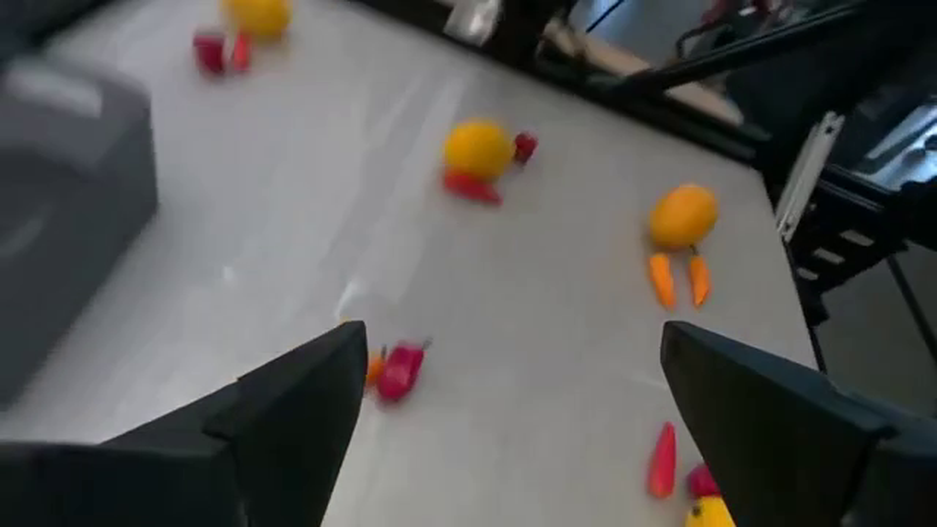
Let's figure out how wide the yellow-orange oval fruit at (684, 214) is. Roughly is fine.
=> 0.06 meters
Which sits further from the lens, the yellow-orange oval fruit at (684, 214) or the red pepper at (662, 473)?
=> The yellow-orange oval fruit
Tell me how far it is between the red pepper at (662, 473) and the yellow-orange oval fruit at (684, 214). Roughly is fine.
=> 0.23 meters
